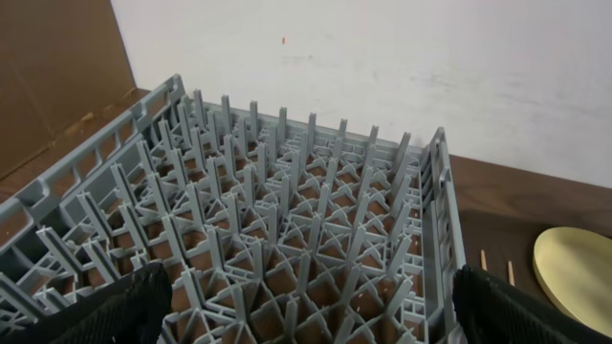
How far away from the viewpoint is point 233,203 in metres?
0.408

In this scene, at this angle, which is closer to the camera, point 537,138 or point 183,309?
point 183,309

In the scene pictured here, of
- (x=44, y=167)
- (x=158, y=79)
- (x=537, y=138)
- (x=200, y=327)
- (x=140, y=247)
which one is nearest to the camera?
(x=200, y=327)

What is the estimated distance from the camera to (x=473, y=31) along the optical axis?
1.589ft

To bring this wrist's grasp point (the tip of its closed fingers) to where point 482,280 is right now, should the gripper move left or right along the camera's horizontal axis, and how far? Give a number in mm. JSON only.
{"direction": "right", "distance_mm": 47}

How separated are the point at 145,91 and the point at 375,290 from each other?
658 millimetres

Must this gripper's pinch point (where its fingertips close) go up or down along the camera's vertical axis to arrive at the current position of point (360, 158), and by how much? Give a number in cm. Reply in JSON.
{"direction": "up", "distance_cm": 6.1}

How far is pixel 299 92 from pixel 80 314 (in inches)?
23.32

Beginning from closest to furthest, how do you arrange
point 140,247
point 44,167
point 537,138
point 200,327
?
point 200,327 → point 140,247 → point 44,167 → point 537,138

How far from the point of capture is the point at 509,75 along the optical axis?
511 mm

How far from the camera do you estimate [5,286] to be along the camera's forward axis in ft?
0.951

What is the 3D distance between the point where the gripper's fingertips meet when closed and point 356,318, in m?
0.295

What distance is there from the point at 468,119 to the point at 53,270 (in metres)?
0.672

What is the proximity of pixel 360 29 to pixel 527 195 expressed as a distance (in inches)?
16.62

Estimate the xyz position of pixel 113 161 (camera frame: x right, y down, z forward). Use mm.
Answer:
(-283, -17, 448)

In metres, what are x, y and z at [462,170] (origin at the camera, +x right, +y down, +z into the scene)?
(0.297, -0.004, 0.597)

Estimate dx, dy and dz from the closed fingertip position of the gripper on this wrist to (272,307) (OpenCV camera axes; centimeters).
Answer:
(-4.1, 12.0, 25.9)

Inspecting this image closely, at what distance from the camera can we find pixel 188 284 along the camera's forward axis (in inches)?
12.25

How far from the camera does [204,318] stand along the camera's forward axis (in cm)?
34.0

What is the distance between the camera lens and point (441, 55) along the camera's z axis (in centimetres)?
51.8

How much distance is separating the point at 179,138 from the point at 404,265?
1.422 feet

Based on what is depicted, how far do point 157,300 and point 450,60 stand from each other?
56.3 centimetres

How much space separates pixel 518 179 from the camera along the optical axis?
59.1 centimetres

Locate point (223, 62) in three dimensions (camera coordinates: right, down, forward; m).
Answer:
(-0.171, -0.222, 0.623)

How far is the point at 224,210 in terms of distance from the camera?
1.479 ft

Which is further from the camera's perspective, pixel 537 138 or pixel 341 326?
pixel 537 138

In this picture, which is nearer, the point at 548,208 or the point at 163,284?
the point at 163,284
